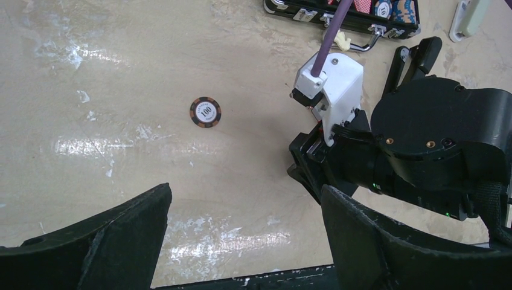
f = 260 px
Would moving the gripper 300 mm in its pointing direction leave it still before the round brown-and-black poker chip? Answer: no
In this wrist-cam shot, is the round brown-and-black poker chip right of the fingers? Answer: no
